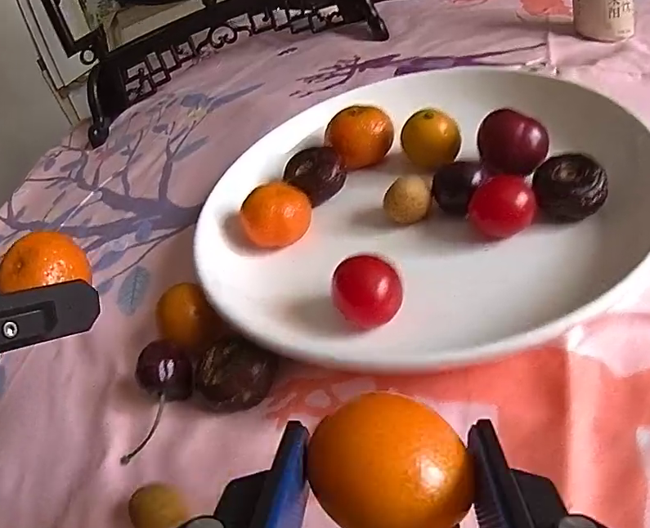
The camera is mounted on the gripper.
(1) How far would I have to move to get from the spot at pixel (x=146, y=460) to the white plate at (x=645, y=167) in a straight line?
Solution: Just about 28.3 centimeters.
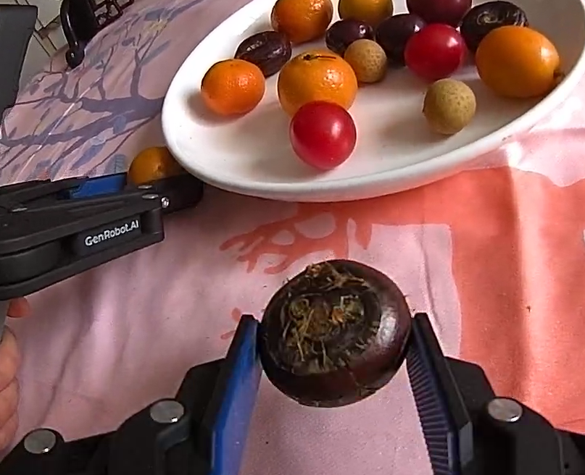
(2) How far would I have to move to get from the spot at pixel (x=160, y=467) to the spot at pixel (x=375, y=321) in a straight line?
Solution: Just about 6.2 centimeters.
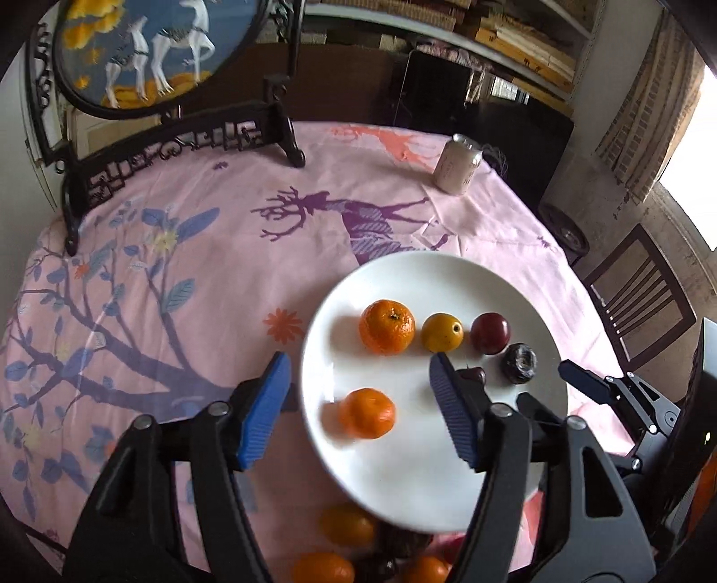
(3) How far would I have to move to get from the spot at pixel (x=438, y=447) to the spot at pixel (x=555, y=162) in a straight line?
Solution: Just about 155.0 centimeters.
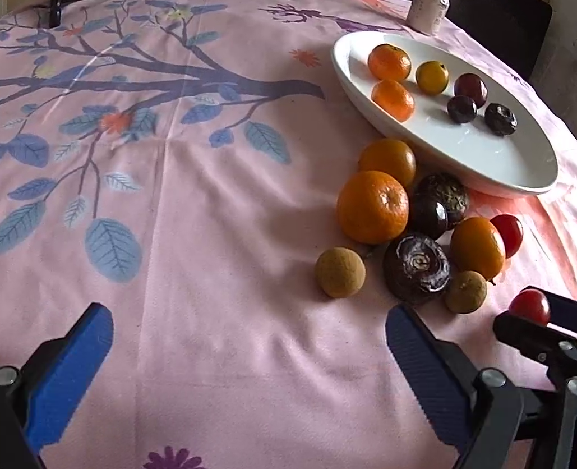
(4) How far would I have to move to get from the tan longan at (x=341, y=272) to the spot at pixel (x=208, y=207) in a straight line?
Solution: Just about 8.1 centimeters.
